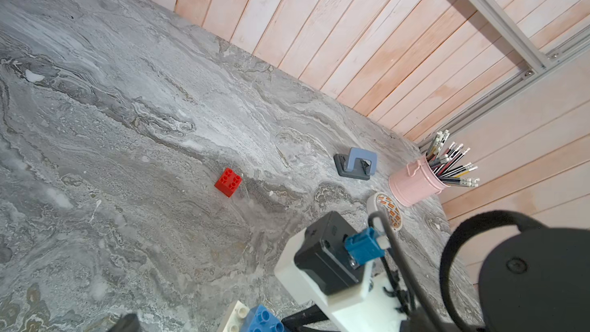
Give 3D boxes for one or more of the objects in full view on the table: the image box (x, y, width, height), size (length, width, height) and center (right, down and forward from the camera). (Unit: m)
- red toy brick: [215, 168, 27, 29]; [0.031, 0.028, 0.023]; [-0.109, 0.027, 0.434] m

